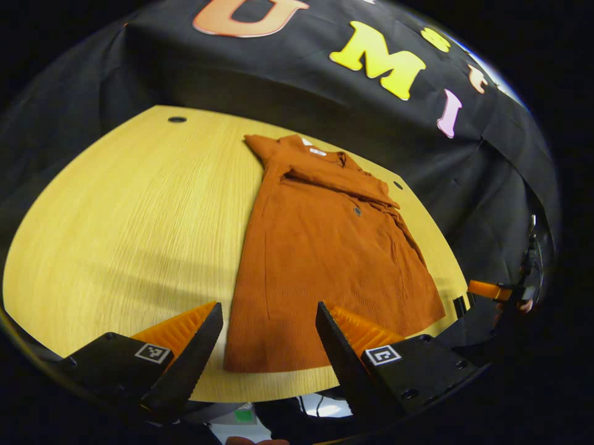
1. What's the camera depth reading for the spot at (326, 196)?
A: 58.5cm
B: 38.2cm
B: 38.2cm
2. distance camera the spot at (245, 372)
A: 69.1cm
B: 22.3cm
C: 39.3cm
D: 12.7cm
D: 12.7cm
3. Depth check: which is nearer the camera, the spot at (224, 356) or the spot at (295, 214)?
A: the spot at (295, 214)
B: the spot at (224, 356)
B: the spot at (224, 356)
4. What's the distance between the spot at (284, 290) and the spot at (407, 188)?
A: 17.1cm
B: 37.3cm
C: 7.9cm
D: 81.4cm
D: 81.4cm
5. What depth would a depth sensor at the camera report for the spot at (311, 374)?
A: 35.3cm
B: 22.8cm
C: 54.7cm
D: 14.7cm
D: 14.7cm
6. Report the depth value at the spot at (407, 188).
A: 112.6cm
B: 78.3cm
B: 78.3cm
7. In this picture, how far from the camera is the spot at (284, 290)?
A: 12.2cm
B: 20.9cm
B: 20.9cm
